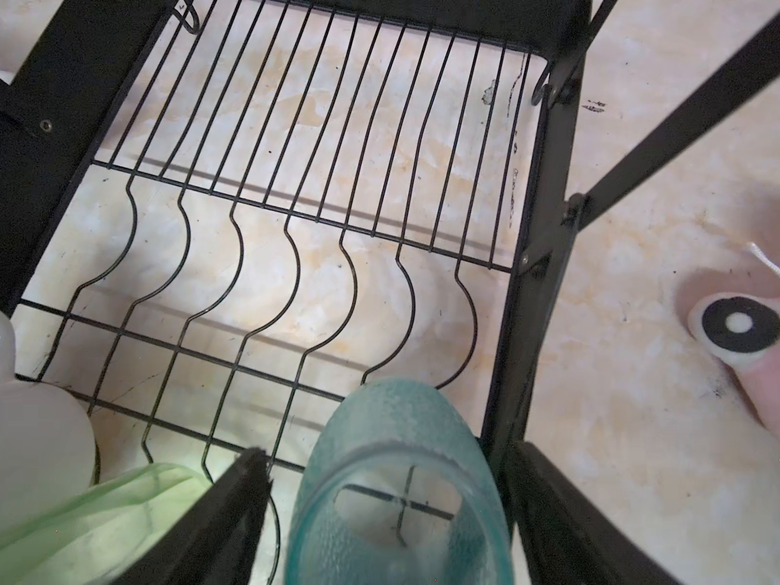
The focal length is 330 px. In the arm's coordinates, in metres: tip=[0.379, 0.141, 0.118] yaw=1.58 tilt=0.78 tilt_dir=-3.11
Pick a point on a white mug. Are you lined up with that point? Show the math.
White mug: at (3, 433)
Spot straight below the gripper: (389, 442)
Error right in the image ≈ -0.155 m
Error up in the image ≈ 0.005 m
Image right, in the arm's axes = (cos(yaw), sin(yaw)) = (cos(1.58), sin(1.58)) = (-0.009, 1.000)
Image up, in the arm's axes = (-sin(yaw), cos(yaw)) = (-1.000, -0.009)
Move = error right × image right + error up × image up = -0.155 × (-0.009, 1.000) + 0.005 × (-1.000, -0.009) = (-0.004, -0.155) m
Goal = tip + move = (0.379, 0.141) + (-0.004, -0.155) = (0.375, -0.014) m
Distance to move = √((-0.004)² + (-0.155)²) = 0.155 m
Lined up (within 0.02 m)? 0.155 ≥ 0.02, so no
